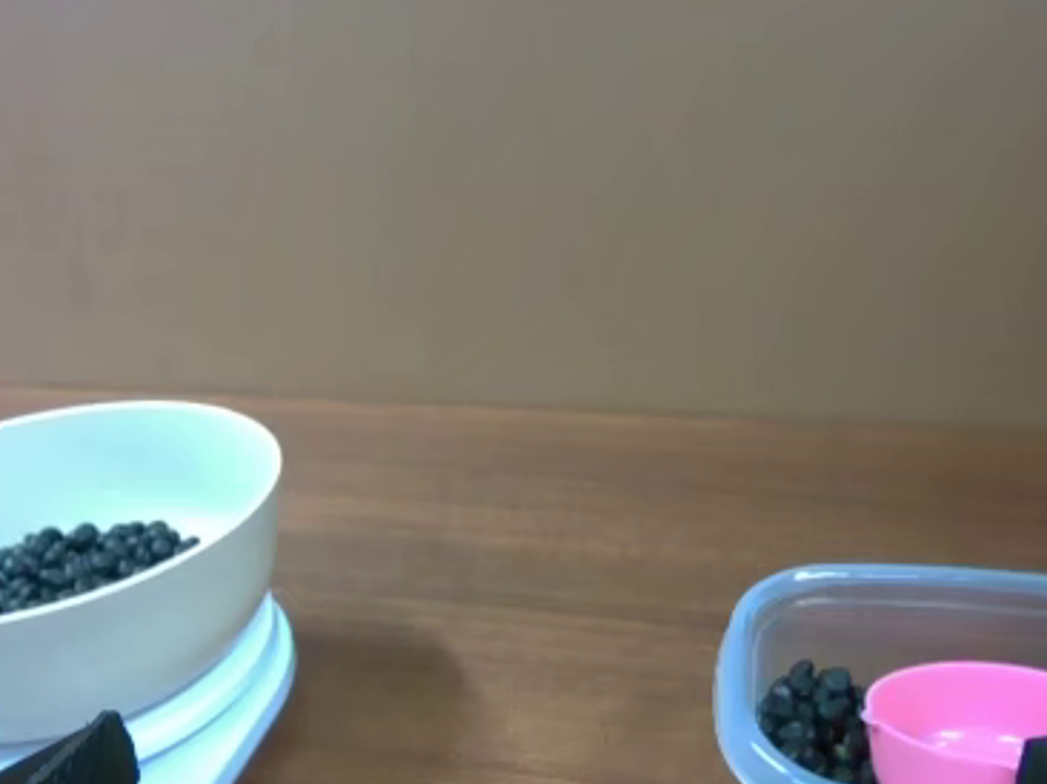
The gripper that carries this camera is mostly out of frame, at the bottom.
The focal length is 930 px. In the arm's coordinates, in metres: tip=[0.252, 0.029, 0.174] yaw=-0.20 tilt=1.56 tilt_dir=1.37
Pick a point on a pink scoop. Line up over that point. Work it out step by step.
Pink scoop: pixel (956, 713)
Where the gripper would land: below the image
Error right in the image ≈ 0.118 m
Error up in the image ≈ 0.168 m
Image right, in the arm's axes = (cos(yaw), sin(yaw)) = (cos(-0.20), sin(-0.20)) = (0.980, -0.199)
Image up, in the arm's axes = (-sin(yaw), cos(yaw)) = (0.199, 0.980)
Move = error right × image right + error up × image up = 0.118 × (0.980, -0.199) + 0.168 × (0.199, 0.980) = (0.149, 0.141) m
Goal = tip + move = (0.252, 0.029) + (0.149, 0.141) = (0.401, 0.170) m
Distance to move = √(0.149² + 0.141²) = 0.205 m
Already lined up (within 0.02 m)? 0.205 ≥ 0.02, so no
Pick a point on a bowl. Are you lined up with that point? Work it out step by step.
Bowl: pixel (4, 679)
Where the gripper would land: below the image
Error right in the image ≈ -0.177 m
Error up in the image ≈ 0.146 m
Image right, in the arm's axes = (cos(yaw), sin(yaw)) = (cos(-0.20), sin(-0.20)) = (0.980, -0.199)
Image up, in the arm's axes = (-sin(yaw), cos(yaw)) = (0.199, 0.980)
Move = error right × image right + error up × image up = -0.177 × (0.980, -0.199) + 0.146 × (0.199, 0.980) = (-0.144, 0.178) m
Goal = tip + move = (0.252, 0.029) + (-0.144, 0.178) = (0.108, 0.207) m
Distance to move = √((-0.144)² + 0.178²) = 0.229 m
Lined up (within 0.02 m)? 0.229 ≥ 0.02, so no
